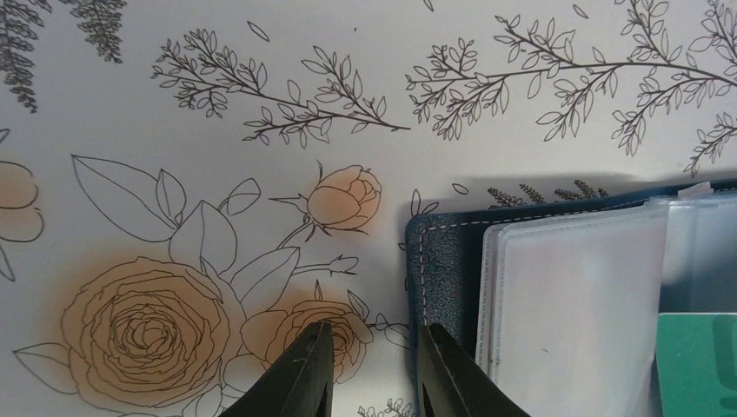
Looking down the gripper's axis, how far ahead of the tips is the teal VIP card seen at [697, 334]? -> 1.3cm
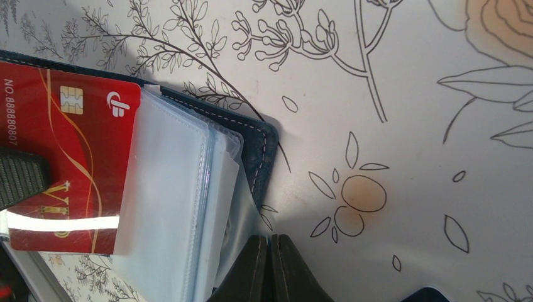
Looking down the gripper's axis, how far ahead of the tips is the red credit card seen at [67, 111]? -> 3.3cm
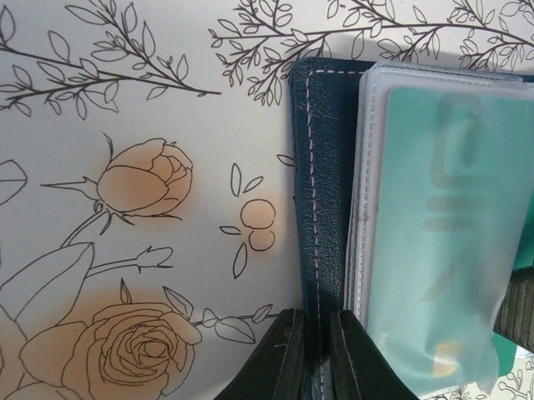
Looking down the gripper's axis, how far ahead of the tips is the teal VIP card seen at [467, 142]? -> 2.0cm
